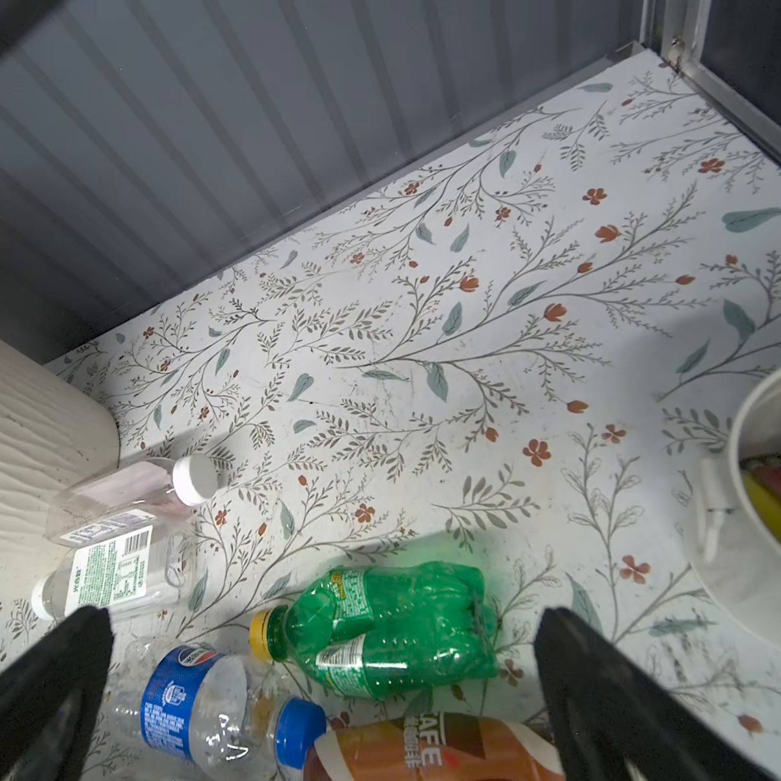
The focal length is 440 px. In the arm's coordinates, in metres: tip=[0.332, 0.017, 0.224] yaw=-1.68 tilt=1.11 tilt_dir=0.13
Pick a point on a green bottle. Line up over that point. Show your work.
Green bottle: at (386, 629)
Where the gripper would land: (479, 672)
Error right in the picture ≈ -0.047 m
Error up in the picture ≈ 0.020 m
Picture right, in the arm's axes = (cos(yaw), sin(yaw)) = (cos(-1.68), sin(-1.68)) = (-0.109, -0.994)
Picture up, in the arm's axes = (-sin(yaw), cos(yaw)) = (0.994, -0.109)
Move = error right × picture right + error up × picture up = -0.047 × (-0.109, -0.994) + 0.020 × (0.994, -0.109) = (0.025, 0.045) m
Goal = tip + move = (0.332, 0.017) + (0.025, 0.045) = (0.357, 0.062) m
Length of the move = √(0.025² + 0.045²) = 0.051 m
Already lined up (within 0.02 m)? 0.051 ≥ 0.02, so no
